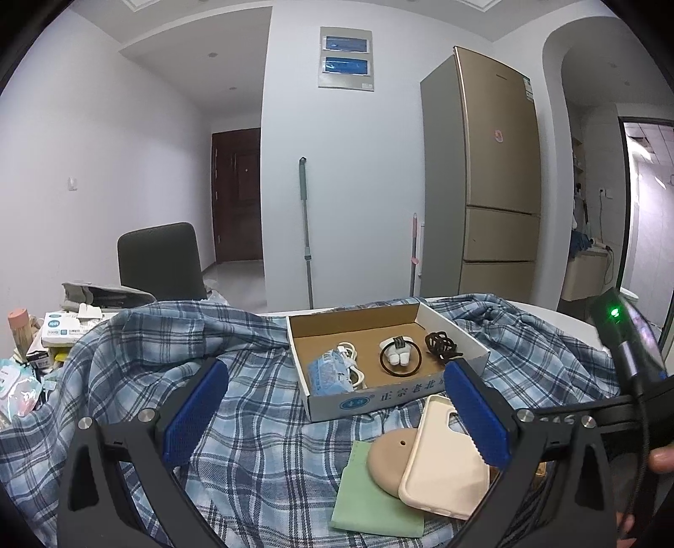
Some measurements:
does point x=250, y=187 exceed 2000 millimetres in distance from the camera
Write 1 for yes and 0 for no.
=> 1
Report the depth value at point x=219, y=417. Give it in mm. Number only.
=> 237
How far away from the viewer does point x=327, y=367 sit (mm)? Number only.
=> 279
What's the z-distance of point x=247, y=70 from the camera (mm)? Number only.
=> 1926
